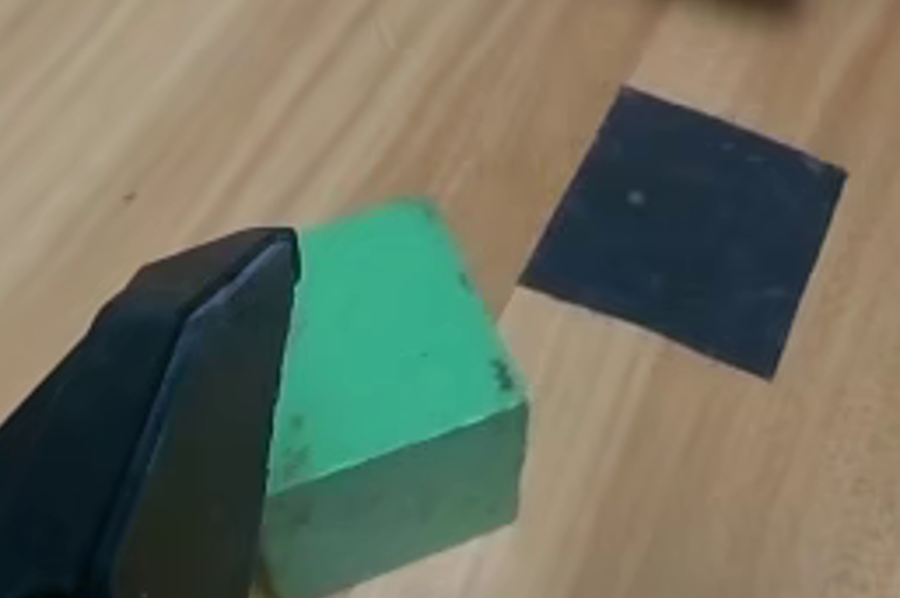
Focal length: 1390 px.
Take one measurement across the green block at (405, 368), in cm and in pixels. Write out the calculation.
Actual size ≈ 5.6 cm
Edge pixels: (385, 571), (423, 202)
Size in pixels = √((423 − 385)² + (571 − 202)²) = 371 px
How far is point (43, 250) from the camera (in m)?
0.248
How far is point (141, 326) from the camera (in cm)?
9.4
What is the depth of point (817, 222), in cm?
26.6
